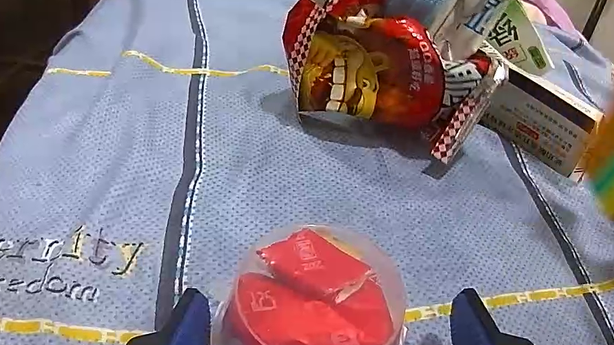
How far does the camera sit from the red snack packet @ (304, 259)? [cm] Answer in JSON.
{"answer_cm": 10.7}

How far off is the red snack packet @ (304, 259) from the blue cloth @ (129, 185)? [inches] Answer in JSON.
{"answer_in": 3.5}

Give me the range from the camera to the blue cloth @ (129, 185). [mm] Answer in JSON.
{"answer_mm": 153}

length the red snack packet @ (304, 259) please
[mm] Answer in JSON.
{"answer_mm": 24}

